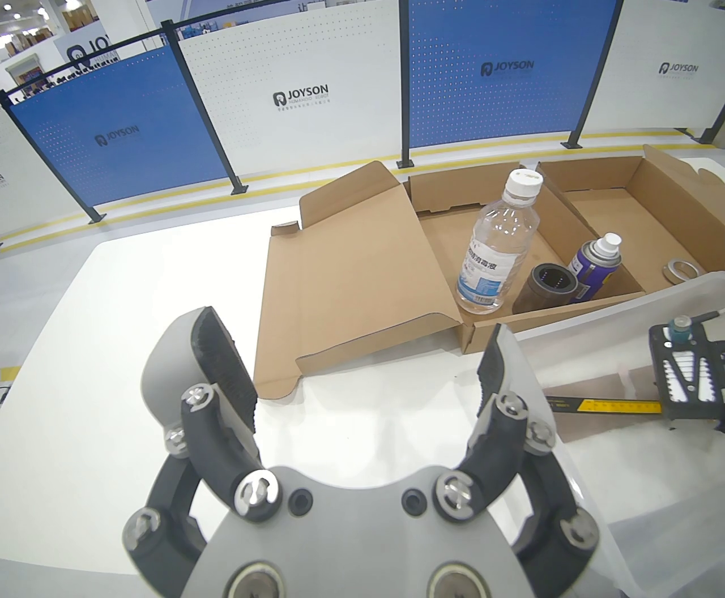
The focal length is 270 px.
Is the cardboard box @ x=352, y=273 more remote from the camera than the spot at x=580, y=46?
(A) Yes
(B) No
(B) No
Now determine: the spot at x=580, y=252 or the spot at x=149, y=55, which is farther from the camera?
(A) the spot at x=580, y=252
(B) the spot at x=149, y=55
(B) the spot at x=149, y=55
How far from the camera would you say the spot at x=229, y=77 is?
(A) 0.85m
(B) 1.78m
(B) 1.78m
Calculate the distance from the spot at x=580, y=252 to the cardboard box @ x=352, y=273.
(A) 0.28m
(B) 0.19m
(A) 0.28m
